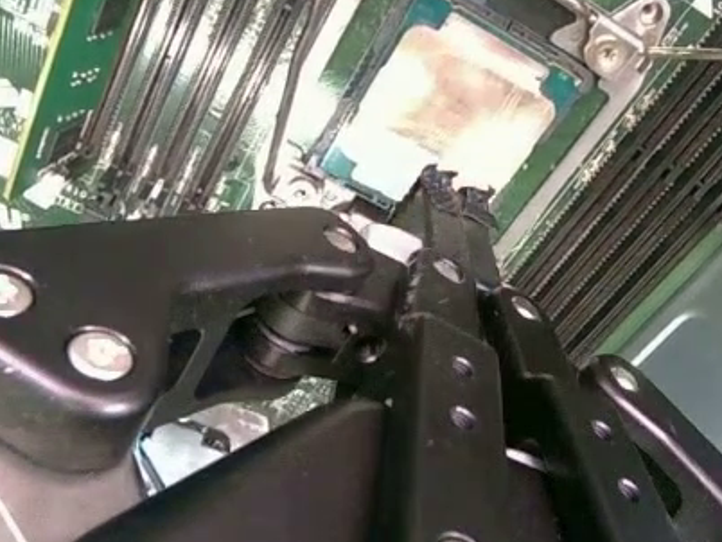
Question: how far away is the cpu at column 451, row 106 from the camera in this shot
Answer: 17.2 cm

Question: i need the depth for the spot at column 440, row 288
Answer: 11.7 cm

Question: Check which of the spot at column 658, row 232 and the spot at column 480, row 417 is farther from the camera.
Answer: the spot at column 658, row 232

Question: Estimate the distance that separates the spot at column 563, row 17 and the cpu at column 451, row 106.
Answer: 3.3 cm

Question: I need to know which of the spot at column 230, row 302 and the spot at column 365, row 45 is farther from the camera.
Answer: the spot at column 365, row 45

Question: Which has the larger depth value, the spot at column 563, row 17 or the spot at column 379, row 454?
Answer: the spot at column 563, row 17

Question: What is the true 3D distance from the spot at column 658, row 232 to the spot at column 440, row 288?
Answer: 10.7 cm

